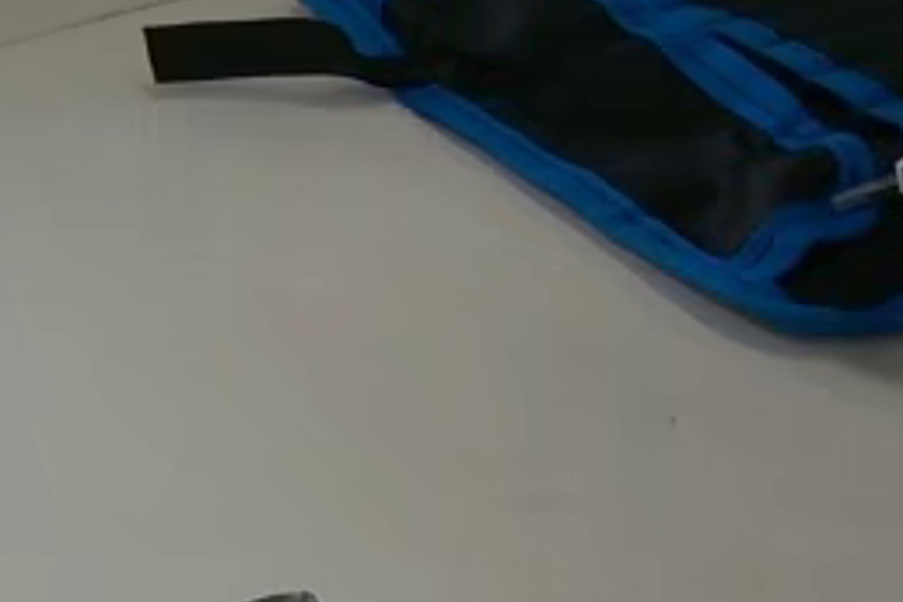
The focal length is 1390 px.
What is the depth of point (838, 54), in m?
0.35
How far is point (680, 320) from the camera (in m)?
0.27
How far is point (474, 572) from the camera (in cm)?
21.0
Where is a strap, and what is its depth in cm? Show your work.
Pixel: (257, 47)
Edge pixels: (148, 49), (358, 52)
Size in the image = √((358 - 148)² + (52 - 49)²) = 210 px
Physical size ≈ 4.9 cm
Depth = focal length · physical size / size in the image = 1390 · 4.9 / 210 = 32.4 cm
